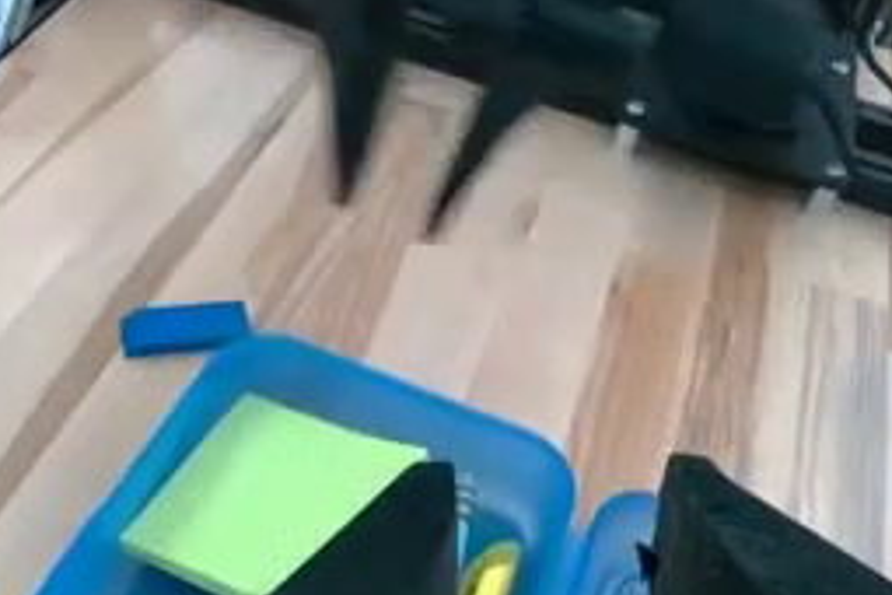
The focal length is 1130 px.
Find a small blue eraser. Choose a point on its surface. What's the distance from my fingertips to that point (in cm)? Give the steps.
Where the fingertips would meet: pixel (549, 511), depth ≈ 10.9 cm
Small blue eraser: pixel (166, 330), depth ≈ 46.2 cm
Ahead = object depth - fingertip depth = 46.2 - 10.9 = 35.3 cm
Right of the fingertips ≈ -12.2 cm
Down from the fingertips ≈ -1.4 cm
Distance = sqrt(ahead^2 + right^2 + down^2) = sqrt(35.3^2 + (-12.2)^2 + (-1.4)^2) = 37.4 cm
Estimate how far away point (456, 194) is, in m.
0.35
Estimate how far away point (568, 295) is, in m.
0.53
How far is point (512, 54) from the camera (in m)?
0.30
